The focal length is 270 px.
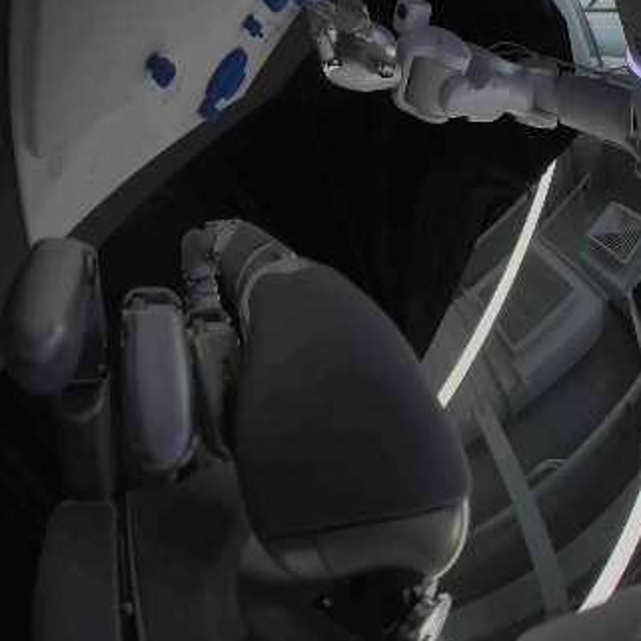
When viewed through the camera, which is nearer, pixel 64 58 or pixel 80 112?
pixel 64 58

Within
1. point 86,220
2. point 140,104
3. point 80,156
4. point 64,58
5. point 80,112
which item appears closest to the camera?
point 64,58

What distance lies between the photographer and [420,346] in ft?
3.781

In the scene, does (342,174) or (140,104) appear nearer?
(140,104)

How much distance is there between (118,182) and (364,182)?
795 mm

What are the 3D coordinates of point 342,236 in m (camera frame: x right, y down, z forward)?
(0.076, -0.220, 0.875)

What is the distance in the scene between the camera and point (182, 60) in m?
0.151

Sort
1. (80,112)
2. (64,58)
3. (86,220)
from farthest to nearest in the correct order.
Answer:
(86,220) → (80,112) → (64,58)

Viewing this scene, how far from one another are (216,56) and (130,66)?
147 mm

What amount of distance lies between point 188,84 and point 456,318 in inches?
97.52

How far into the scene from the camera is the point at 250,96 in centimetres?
44.3

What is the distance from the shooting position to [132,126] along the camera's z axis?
153 mm

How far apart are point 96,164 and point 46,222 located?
5.2 centimetres

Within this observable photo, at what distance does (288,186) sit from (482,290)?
2.132 meters

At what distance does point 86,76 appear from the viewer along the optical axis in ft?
0.215

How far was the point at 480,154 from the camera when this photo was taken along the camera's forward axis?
1.042 meters

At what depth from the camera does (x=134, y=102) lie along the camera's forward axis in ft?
0.439

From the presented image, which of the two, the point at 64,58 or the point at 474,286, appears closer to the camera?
the point at 64,58

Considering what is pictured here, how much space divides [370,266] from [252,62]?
2.319ft

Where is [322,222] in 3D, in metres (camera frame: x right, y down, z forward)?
(0.011, -0.248, 0.834)

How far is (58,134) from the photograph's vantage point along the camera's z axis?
70 mm

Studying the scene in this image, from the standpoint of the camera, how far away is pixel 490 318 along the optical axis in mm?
1496

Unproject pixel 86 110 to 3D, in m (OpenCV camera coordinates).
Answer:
(-0.109, -0.082, 0.079)
